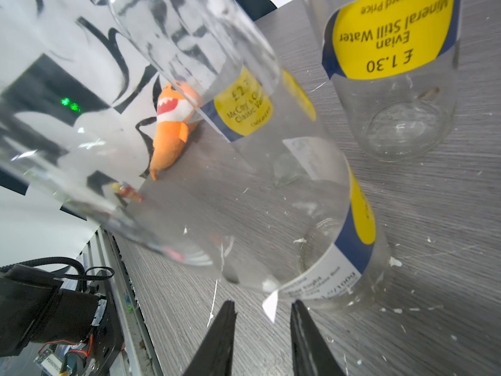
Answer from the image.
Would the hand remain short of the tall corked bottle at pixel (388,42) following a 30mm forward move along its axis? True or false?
true
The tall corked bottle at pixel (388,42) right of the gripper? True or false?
true
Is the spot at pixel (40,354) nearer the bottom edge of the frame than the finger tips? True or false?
true
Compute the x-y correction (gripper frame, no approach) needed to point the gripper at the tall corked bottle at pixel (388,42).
right: 57mm; up: 101mm
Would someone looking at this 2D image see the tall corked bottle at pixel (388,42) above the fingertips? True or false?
true
